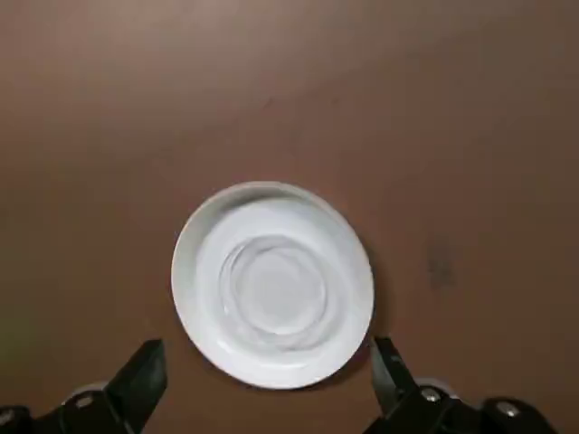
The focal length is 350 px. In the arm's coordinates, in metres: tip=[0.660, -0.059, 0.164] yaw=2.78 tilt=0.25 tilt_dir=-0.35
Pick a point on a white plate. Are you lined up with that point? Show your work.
White plate: pixel (272, 284)
Where the gripper would land: (325, 260)
Offset right in the picture ≈ -0.049 m
Offset up in the picture ≈ -0.026 m
Picture right, in the arm's axes = (cos(yaw), sin(yaw)) = (cos(2.78), sin(2.78)) = (-0.935, 0.354)
Picture up, in the arm's axes = (-sin(yaw), cos(yaw)) = (-0.354, -0.935)
Move = offset right · picture right + offset up · picture up = -0.049 · (-0.935, 0.354) + (-0.026) · (-0.354, -0.935) = (0.055, 0.007) m
New position = tip + move = (0.660, -0.059) + (0.055, 0.007) = (0.715, -0.052) m
Distance to move = √(0.055² + 0.007²) = 0.055 m
Lined up (within 0.02 m)? 0.055 ≥ 0.02, so no
